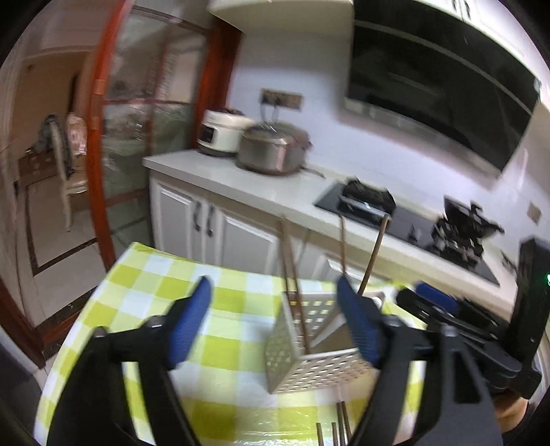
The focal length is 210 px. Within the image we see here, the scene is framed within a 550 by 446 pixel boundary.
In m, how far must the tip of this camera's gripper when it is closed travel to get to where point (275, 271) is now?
0.609

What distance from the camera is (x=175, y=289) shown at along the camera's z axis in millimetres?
362

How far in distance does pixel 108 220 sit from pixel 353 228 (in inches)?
44.24

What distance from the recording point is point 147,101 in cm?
81.3

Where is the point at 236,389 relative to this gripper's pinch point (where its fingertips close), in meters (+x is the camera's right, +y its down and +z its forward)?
(-0.053, 0.192, 0.095)

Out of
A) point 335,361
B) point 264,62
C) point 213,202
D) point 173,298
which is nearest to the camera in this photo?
point 335,361

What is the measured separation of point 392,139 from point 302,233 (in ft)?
2.378

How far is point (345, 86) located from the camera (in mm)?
873

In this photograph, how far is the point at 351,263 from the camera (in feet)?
1.936

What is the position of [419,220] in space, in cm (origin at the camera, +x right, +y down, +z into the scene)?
(64.2, -2.4, 78.0)

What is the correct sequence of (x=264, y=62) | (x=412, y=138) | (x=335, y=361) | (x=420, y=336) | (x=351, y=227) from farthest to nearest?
(x=264, y=62) → (x=412, y=138) → (x=351, y=227) → (x=335, y=361) → (x=420, y=336)

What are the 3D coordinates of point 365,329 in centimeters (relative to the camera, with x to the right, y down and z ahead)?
(3.9, 4.4, 7.7)

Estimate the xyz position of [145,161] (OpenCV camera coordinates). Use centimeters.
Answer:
(-59.1, -29.6, 81.4)

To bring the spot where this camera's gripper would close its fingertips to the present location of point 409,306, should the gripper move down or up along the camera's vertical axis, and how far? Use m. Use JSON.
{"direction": "down", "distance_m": 0.039}

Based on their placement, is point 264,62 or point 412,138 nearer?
point 412,138

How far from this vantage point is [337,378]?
0.713 ft

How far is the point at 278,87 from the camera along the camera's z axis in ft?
3.345

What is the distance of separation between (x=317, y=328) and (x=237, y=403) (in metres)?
0.159

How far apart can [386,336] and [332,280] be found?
599 millimetres

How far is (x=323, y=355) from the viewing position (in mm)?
159

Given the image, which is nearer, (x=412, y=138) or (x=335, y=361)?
(x=335, y=361)

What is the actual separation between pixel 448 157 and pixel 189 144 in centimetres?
152.0

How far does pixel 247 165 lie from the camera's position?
0.843 meters

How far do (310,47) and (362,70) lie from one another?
412 mm

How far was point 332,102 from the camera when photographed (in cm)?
93.7

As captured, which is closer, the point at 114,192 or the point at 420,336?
the point at 420,336

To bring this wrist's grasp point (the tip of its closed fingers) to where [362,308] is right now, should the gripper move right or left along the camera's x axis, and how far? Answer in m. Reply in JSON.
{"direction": "right", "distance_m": 0.041}
